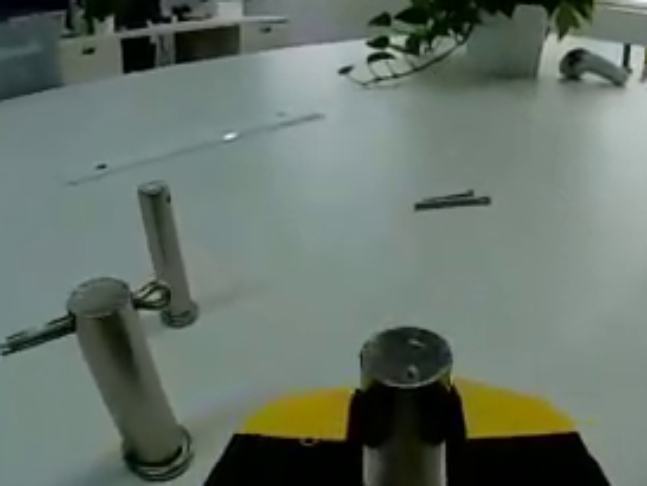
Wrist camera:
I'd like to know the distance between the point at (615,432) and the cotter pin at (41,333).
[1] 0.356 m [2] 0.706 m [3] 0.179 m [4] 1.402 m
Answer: 3
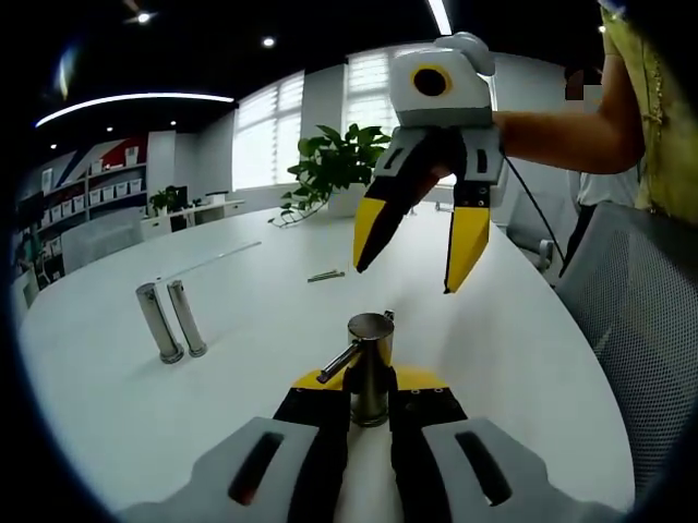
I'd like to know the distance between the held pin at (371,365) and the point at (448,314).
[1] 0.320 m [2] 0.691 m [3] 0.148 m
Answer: 3
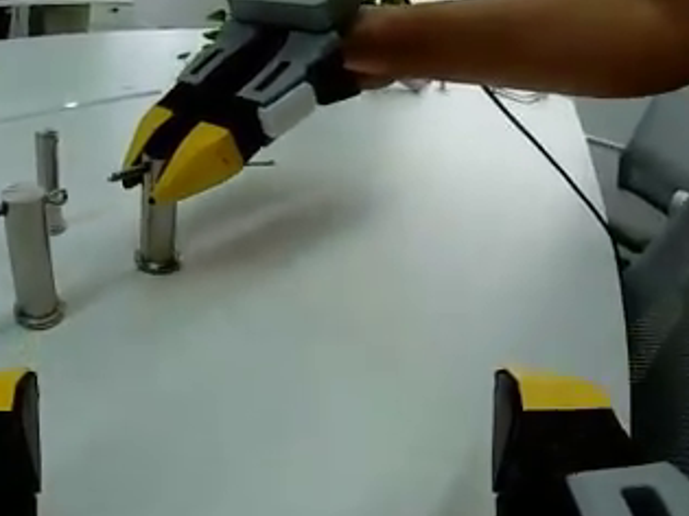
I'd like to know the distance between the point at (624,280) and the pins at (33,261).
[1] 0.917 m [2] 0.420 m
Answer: 2
